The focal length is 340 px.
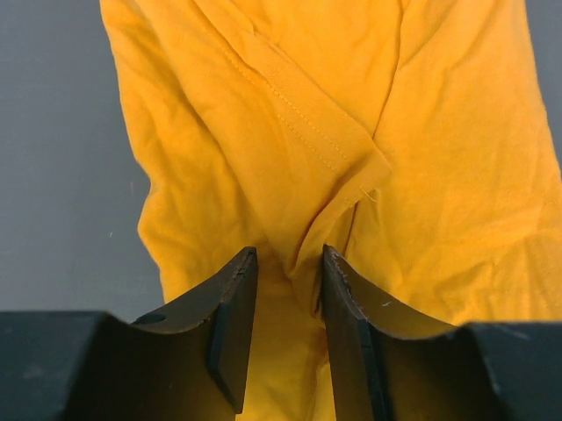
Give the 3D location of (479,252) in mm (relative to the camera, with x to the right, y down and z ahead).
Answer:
(82, 17, 144)

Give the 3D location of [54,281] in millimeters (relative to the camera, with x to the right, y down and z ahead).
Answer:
(-105, 32, 153)

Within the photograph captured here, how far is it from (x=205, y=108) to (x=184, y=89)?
0.013 metres

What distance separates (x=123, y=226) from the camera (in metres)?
0.156

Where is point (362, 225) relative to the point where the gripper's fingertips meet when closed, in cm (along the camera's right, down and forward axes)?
(3.3, -1.3, 0.2)

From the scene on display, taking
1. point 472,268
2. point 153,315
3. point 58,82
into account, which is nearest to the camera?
point 153,315

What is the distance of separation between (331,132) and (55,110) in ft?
0.438

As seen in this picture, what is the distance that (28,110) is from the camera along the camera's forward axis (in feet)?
0.541

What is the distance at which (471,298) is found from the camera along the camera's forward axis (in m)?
0.140

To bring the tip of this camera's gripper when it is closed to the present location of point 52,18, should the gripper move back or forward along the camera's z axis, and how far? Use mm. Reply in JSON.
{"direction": "forward", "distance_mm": 22}

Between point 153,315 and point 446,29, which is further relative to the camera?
point 446,29

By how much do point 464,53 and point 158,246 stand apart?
0.162 meters

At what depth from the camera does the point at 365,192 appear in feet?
0.488

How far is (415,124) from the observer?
153mm

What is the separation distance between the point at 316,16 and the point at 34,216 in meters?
0.158

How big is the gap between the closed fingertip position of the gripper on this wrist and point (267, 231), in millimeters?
13

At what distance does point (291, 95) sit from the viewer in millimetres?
153

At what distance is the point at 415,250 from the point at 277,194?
6.4cm

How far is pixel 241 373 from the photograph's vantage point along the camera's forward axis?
10.0cm

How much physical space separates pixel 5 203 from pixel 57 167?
29 mm

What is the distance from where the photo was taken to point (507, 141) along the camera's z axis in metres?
0.152

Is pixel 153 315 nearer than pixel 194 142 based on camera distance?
Yes

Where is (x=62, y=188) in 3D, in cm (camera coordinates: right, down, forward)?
(-10.4, -1.1, 15.9)

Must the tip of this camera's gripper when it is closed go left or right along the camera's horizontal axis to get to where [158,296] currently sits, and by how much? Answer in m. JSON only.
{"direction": "left", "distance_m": 0.057}

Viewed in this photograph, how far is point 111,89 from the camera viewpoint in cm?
16.6

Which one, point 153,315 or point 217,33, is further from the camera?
point 217,33

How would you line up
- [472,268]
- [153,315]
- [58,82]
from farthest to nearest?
[58,82]
[472,268]
[153,315]
